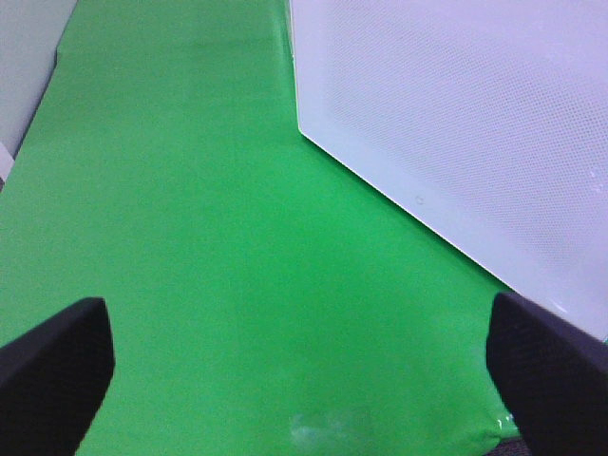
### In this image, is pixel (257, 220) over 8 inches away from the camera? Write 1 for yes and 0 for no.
1

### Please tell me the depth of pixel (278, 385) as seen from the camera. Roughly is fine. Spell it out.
fifteen inches

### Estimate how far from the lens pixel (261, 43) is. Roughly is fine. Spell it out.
twenty-eight inches

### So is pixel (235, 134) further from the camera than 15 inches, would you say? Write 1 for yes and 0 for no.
1

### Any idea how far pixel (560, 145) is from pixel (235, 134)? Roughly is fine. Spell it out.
fifteen inches

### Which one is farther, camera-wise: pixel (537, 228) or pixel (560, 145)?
pixel (537, 228)

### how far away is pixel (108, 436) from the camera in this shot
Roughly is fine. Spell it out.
fourteen inches

